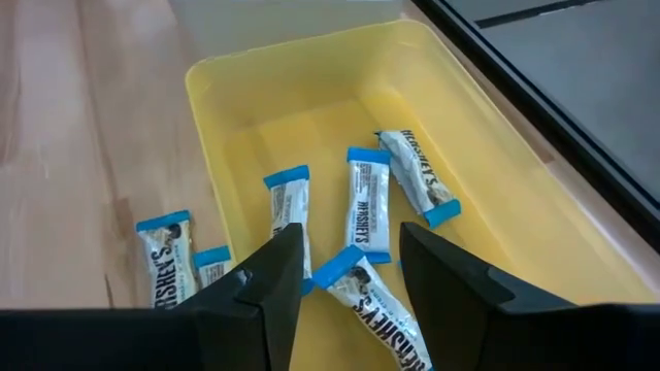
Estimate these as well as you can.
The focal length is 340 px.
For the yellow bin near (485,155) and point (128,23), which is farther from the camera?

Point (128,23), by depth.

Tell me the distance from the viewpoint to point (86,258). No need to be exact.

Close to 219 mm.

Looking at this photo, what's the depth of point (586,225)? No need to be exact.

Approximately 184 mm.

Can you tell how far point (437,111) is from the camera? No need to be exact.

It's 275 mm away.

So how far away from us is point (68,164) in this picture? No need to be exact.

It's roughly 254 mm from the lens.

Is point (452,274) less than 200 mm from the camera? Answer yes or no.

Yes

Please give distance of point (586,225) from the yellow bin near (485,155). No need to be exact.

78 mm or so.

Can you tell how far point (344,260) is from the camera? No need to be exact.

207 mm.

